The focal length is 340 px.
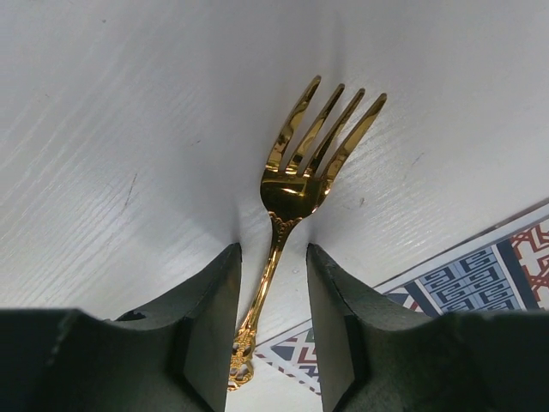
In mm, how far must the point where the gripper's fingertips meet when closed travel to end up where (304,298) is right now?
37

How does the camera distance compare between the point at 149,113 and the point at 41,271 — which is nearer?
the point at 149,113

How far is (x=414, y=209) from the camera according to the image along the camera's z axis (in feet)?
0.45

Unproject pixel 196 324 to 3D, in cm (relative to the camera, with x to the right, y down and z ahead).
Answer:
(-1.7, 2.4, 7.1)

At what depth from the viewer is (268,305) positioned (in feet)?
0.57

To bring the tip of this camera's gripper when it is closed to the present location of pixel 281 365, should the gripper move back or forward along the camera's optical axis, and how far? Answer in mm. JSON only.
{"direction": "forward", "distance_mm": 56}

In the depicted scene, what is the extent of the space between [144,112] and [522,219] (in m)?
0.16

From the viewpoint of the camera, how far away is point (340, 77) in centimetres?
10.8

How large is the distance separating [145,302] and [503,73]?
0.584 feet

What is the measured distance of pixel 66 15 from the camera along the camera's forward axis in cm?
9.7

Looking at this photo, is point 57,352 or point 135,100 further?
point 135,100

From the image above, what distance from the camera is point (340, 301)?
0.271 feet

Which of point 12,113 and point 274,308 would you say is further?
point 274,308

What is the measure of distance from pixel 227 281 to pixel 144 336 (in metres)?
0.07

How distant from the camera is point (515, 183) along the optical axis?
0.432ft

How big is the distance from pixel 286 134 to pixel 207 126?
0.03 m

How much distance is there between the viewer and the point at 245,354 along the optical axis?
0.631ft

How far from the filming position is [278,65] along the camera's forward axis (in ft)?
0.35

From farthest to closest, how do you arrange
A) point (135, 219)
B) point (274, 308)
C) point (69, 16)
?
point (274, 308) > point (135, 219) > point (69, 16)

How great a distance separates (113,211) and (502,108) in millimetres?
150

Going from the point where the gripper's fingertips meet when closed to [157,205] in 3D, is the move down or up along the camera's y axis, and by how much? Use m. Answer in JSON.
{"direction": "up", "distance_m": 0.019}

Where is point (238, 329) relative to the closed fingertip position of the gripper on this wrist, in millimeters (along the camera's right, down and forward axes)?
(-19, 47, 33)

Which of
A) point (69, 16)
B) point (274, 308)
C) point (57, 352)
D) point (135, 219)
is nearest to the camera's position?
point (57, 352)

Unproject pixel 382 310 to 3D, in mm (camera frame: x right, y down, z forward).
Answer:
(24, 22, 75)

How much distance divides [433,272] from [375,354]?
123 millimetres

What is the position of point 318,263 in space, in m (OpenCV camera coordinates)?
(0.015, 0.018, 0.117)

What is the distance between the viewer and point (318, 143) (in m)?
0.12
